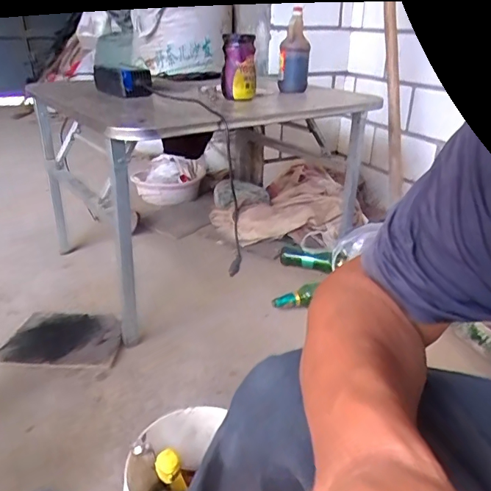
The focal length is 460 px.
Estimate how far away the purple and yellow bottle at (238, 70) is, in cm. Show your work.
Endpoints: (238, 33), (238, 100)
True size ≈ 16.3 cm
Size in the image = 100 - 33 = 67 px
Distance = focal length × true size / size in the image = 460 × 16.3 / 67 = 111.9 cm
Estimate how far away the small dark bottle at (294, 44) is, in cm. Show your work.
Endpoints: (297, 5), (292, 93)
True size ≈ 23.6 cm
Size in the image = √((297 - 292)² + (93 - 5)²) = 88 px
Distance = focal length × true size / size in the image = 460 × 23.6 / 88 = 123.4 cm
